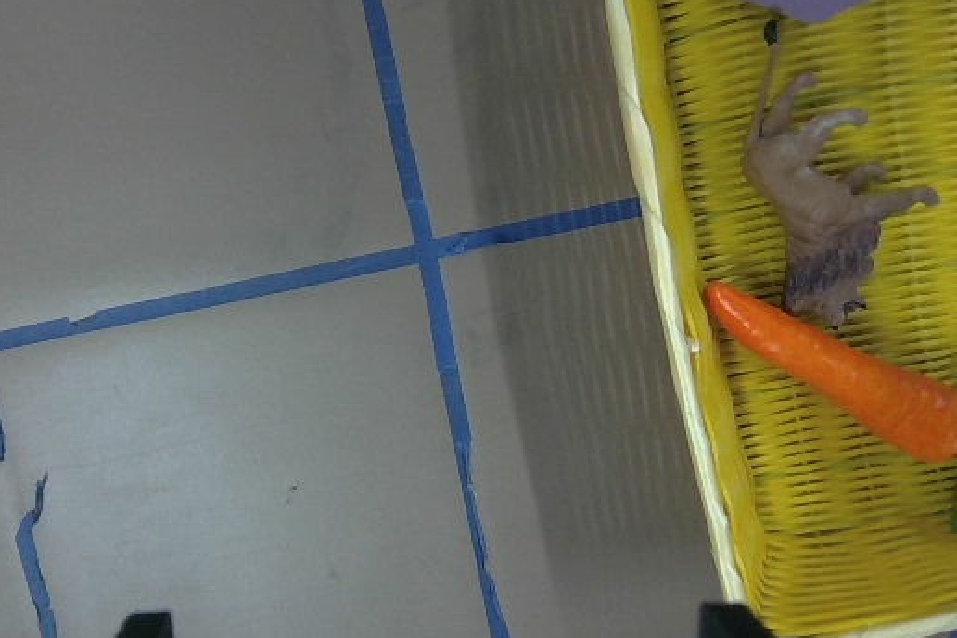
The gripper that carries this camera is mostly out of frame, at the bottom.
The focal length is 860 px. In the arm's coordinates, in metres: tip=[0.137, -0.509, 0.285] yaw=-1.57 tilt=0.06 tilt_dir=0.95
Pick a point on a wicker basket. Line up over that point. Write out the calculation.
Wicker basket: at (831, 536)
Spot straight below the gripper: (421, 392)
Offset right in the picture ≈ 0.201 m
Offset up in the picture ≈ -0.072 m
Picture right, in the arm's axes = (cos(yaw), sin(yaw)) = (cos(-1.57), sin(-1.57)) = (0.001, -1.000)
Picture up, in the arm's axes = (-sin(yaw), cos(yaw)) = (1.000, 0.001)
Move = offset right × picture right + offset up × picture up = 0.201 × (0.001, -1.000) + (-0.072) × (1.000, 0.001) = (-0.072, -0.201) m
New position = tip + move = (0.137, -0.509) + (-0.072, -0.201) = (0.065, -0.710) m
Distance to move = √((-0.072)² + (-0.201)²) = 0.214 m
Already lined up (within 0.02 m)? 0.214 ≥ 0.02, so no
